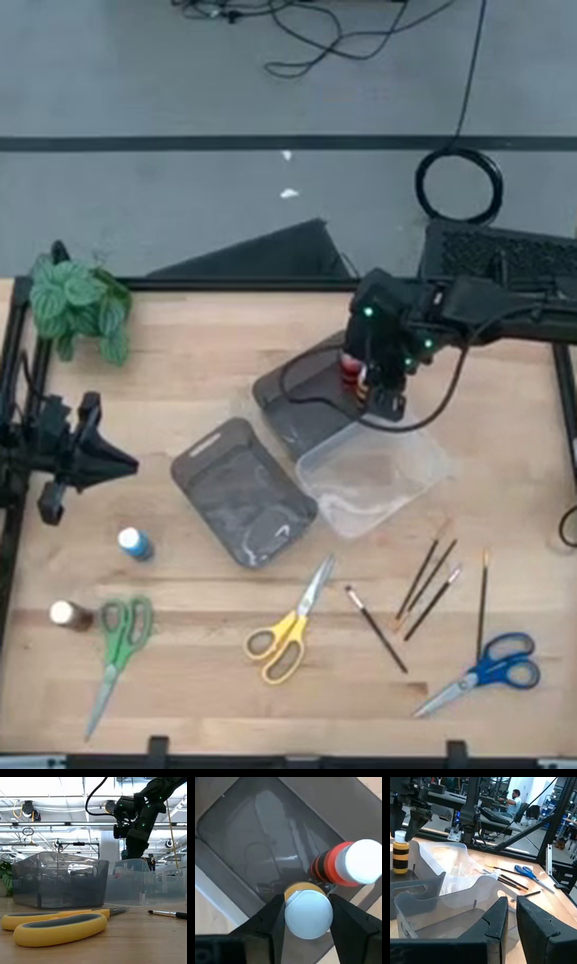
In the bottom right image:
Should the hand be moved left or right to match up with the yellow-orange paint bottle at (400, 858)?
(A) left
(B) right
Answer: (A) left
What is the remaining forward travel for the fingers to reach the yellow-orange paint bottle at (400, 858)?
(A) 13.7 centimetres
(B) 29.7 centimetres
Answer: (B) 29.7 centimetres
